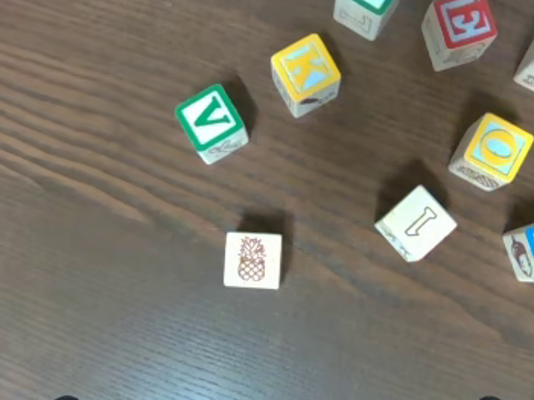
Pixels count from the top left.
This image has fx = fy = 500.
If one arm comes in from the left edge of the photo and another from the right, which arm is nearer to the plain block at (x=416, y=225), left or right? right
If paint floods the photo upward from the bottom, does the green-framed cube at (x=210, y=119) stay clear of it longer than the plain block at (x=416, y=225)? yes
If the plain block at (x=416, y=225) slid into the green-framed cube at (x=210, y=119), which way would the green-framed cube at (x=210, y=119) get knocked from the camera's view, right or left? left
